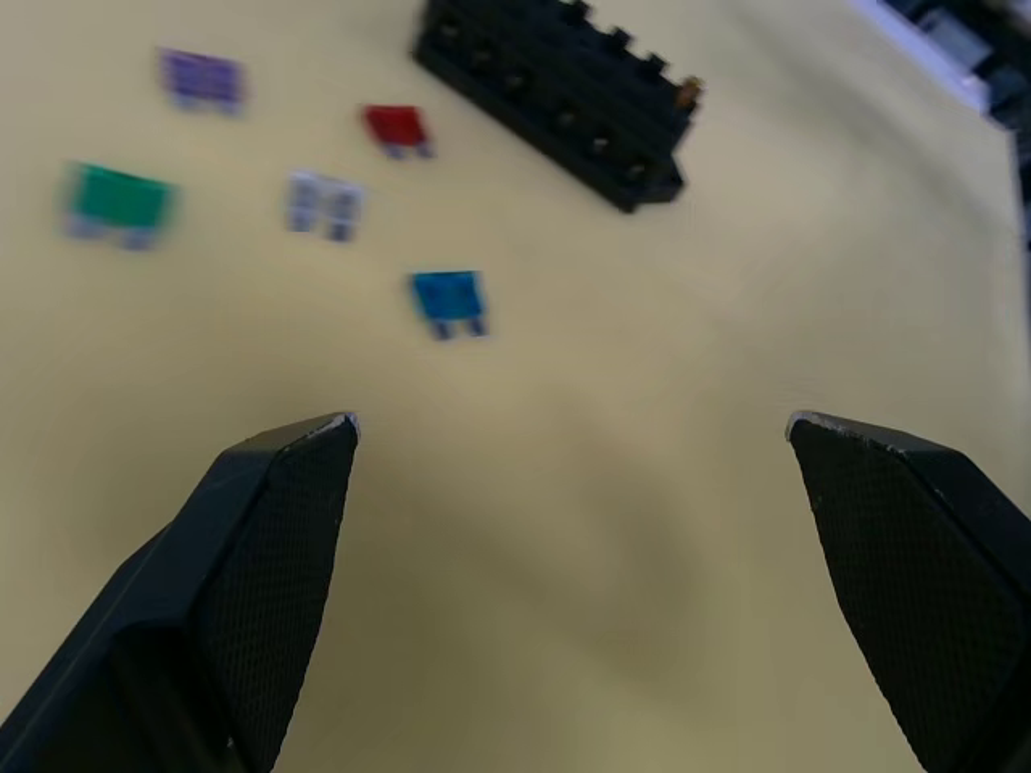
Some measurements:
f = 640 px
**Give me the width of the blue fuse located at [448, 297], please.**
0.018m

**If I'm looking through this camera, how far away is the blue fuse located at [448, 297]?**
0.168m

